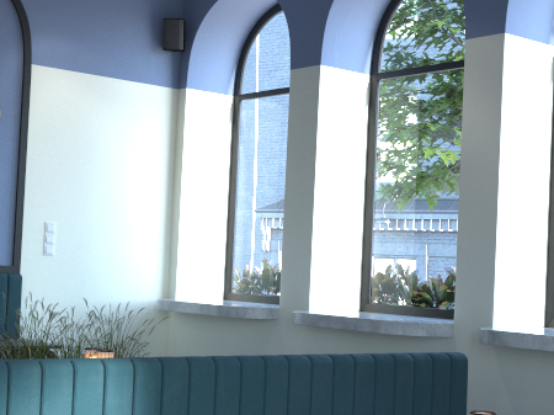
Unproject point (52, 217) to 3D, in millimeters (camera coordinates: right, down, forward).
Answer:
(-1661, 74, 8089)

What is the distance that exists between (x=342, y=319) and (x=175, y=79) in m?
2.99

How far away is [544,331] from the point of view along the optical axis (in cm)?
586

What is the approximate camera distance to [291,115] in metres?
7.69

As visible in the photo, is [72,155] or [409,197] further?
[72,155]

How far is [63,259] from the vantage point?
321 inches

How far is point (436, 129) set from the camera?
7.28 meters

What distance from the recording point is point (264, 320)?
25.4ft

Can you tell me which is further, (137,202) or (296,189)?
(137,202)

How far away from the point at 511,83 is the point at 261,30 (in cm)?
304

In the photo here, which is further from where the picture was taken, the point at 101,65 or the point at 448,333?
the point at 101,65

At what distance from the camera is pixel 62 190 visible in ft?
26.7

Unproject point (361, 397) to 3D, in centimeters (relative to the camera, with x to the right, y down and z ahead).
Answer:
(33, 73, 419)

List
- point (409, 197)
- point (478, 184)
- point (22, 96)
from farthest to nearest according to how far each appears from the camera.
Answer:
point (22, 96) > point (409, 197) > point (478, 184)

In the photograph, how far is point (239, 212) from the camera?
889 cm

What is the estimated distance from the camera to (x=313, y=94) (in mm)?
7518

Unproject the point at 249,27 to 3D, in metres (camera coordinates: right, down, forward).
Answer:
(-0.22, -1.46, 8.89)

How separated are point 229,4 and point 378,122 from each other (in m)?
1.70

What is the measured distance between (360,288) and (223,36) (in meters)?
2.48

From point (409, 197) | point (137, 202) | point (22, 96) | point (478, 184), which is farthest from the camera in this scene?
point (137, 202)

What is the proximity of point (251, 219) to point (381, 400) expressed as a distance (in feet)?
15.1

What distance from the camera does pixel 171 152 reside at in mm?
8768

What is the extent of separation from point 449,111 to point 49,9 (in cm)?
307
